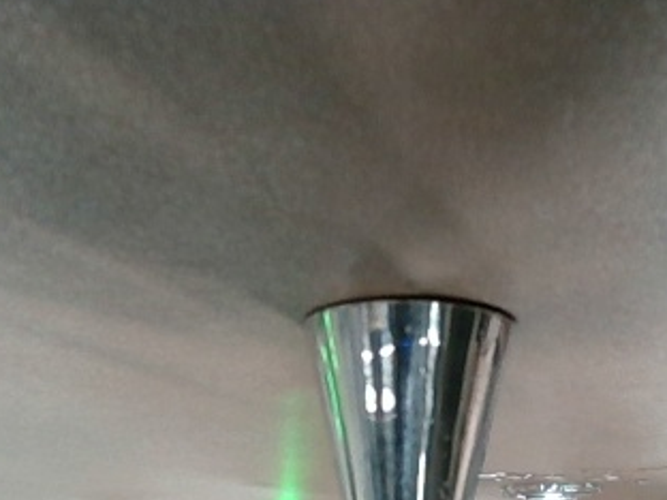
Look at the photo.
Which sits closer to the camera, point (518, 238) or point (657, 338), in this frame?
point (518, 238)
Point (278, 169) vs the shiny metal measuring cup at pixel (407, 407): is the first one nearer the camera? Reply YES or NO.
YES
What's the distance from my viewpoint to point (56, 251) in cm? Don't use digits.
twelve centimetres
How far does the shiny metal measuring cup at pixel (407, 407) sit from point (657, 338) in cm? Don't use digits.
six centimetres
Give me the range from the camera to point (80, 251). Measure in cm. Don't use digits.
twelve centimetres
